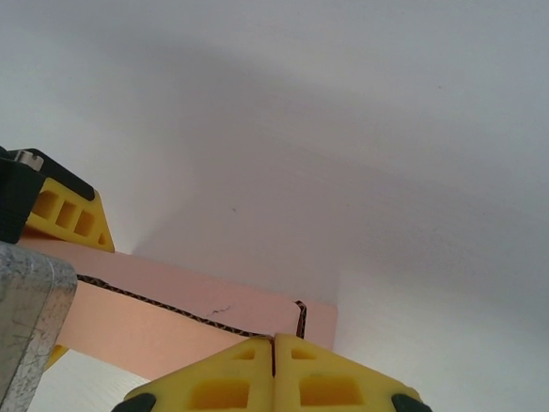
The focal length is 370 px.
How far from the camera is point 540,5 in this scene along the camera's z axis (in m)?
0.223

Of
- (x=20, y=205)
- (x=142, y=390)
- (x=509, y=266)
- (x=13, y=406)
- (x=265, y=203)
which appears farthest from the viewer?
(x=265, y=203)

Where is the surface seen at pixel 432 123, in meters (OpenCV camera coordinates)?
(0.096, -0.050, 0.224)

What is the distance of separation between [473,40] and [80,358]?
0.334m

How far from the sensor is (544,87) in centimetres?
21.1

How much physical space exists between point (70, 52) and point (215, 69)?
15.5 centimetres

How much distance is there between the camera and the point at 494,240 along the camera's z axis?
19.8 cm

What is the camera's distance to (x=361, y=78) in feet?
0.803

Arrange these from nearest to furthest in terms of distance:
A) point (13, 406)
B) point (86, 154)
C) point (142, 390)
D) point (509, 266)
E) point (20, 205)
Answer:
1. point (142, 390)
2. point (13, 406)
3. point (20, 205)
4. point (509, 266)
5. point (86, 154)

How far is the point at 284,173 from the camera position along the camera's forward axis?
9.57 inches

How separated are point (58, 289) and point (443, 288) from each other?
0.184 meters

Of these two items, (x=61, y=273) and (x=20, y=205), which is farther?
(x=20, y=205)

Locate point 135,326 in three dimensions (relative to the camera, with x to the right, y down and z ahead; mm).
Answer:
(-42, 37, 110)

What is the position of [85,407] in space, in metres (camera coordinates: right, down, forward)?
(-0.127, 0.135, 0.240)

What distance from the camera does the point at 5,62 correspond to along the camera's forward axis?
0.357 metres

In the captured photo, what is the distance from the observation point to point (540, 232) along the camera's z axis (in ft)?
0.633

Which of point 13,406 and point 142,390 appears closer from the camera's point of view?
point 142,390

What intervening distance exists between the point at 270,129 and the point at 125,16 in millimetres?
187

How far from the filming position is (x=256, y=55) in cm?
27.4

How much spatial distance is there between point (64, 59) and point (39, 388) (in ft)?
0.905

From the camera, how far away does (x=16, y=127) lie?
12.96 inches

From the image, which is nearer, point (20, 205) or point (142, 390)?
point (142, 390)

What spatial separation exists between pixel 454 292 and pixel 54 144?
323 mm
